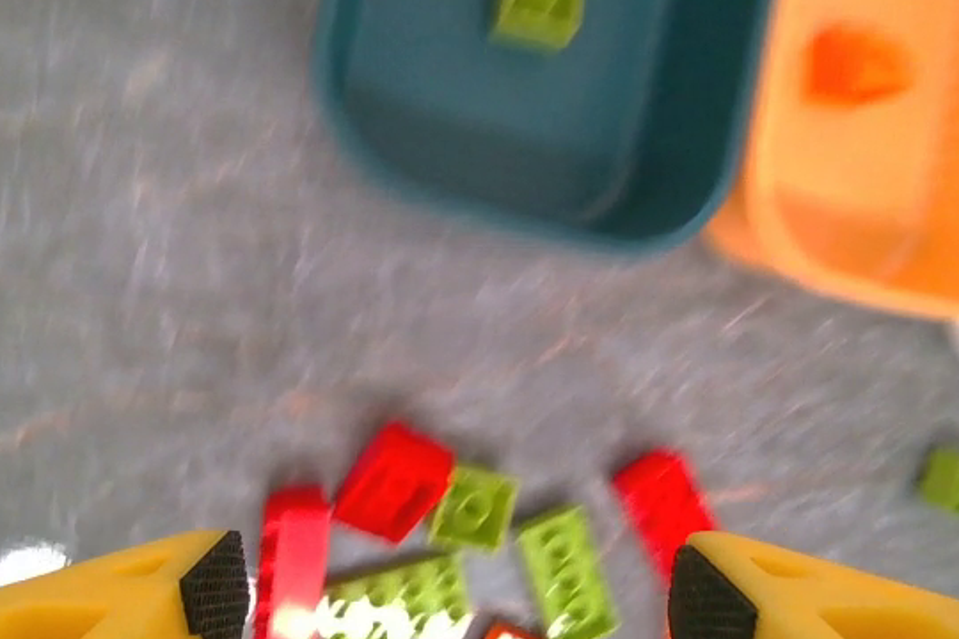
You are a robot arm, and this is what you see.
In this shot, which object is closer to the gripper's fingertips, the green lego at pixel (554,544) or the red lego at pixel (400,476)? red lego
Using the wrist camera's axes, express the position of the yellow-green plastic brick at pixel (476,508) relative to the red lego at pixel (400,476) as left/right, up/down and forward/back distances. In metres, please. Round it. 0.03 right, 0.02 down and 0.02 forward
